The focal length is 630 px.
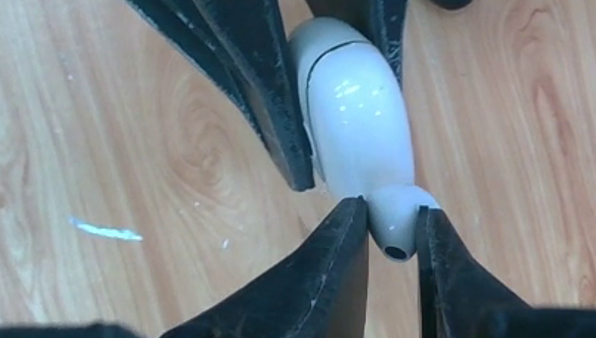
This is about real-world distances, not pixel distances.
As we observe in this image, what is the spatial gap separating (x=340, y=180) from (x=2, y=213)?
8.35 inches

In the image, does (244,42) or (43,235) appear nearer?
(244,42)

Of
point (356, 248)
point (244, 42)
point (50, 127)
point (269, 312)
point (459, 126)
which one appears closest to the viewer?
point (269, 312)

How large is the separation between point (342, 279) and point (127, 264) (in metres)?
0.246

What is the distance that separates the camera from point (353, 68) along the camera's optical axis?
14.8 cm

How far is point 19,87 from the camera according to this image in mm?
310

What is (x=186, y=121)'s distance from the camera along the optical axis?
32.4cm

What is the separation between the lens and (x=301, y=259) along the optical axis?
10.7 centimetres

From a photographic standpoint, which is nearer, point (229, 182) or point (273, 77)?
point (273, 77)

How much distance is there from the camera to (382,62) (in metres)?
0.152

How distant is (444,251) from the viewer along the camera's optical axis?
0.105 m

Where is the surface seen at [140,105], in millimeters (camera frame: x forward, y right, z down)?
(319, -72, -31)

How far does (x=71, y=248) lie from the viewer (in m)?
0.321

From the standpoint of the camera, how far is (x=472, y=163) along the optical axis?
13.92 inches

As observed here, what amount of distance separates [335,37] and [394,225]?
0.048 metres

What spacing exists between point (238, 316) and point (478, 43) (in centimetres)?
29.9

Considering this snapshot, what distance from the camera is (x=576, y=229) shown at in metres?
0.371

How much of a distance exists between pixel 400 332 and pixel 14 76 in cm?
23.2

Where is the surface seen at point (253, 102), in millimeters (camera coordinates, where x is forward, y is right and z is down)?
(172, -11, -18)

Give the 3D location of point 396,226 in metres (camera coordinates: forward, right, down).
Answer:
(0.138, 0.022, 0.013)

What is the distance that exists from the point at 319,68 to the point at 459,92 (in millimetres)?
217

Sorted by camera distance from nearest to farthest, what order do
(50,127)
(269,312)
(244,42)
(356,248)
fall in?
(269,312) < (356,248) < (244,42) < (50,127)
